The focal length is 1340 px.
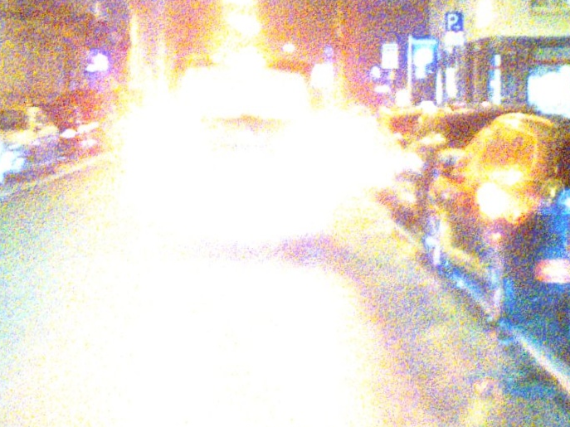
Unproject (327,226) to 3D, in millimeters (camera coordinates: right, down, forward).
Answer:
(414, 123, 13555)

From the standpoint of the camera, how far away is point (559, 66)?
49.6 meters

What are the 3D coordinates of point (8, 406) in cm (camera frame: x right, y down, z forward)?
(-144, 96, 694)

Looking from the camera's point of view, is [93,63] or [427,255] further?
[93,63]

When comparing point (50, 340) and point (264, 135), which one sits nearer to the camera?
point (50, 340)

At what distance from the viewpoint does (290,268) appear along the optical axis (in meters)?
12.5

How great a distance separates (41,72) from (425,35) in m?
27.5

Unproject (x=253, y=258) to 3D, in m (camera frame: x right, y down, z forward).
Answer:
(-0.32, 0.42, 13.26)

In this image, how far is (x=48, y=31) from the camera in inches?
2173

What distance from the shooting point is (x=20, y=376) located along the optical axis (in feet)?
24.0

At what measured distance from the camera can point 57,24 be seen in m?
55.1

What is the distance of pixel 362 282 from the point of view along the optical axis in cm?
1168

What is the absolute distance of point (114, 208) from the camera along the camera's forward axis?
17947mm

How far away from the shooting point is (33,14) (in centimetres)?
4955

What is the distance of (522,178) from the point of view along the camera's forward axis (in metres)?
9.21

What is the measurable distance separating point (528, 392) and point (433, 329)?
1647 millimetres

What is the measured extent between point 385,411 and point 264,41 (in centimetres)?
688

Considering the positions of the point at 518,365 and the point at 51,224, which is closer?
the point at 518,365

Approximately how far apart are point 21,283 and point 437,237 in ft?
13.6

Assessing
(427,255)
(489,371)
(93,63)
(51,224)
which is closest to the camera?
(489,371)

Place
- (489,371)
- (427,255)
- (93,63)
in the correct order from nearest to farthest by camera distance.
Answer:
(489,371)
(427,255)
(93,63)

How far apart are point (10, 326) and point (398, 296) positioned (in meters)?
3.43

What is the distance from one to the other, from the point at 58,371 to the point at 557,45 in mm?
44174
